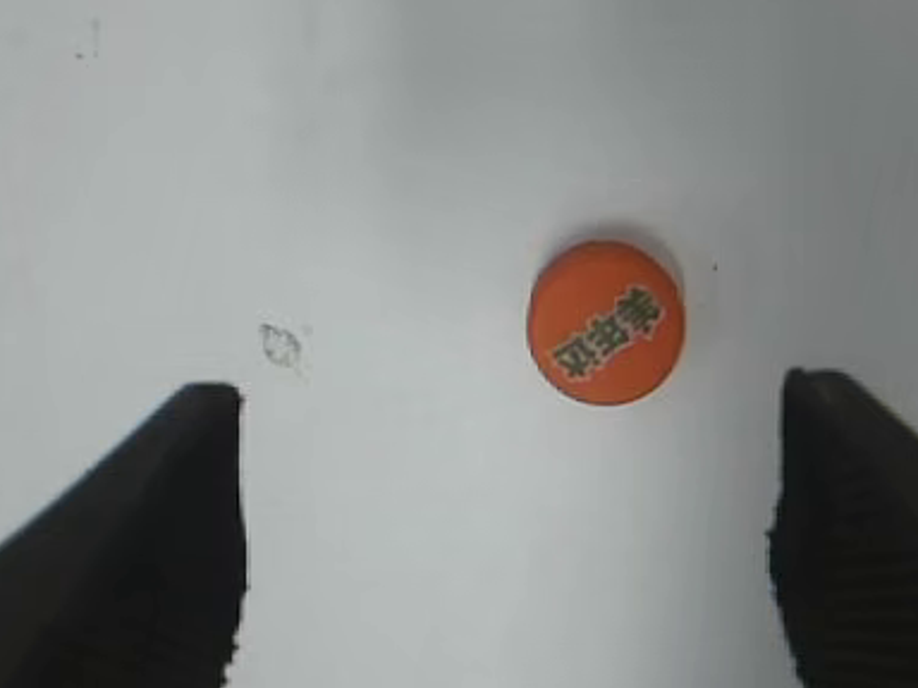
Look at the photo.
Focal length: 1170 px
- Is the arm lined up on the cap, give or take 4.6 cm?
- yes
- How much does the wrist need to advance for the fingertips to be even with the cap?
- 8.7 cm
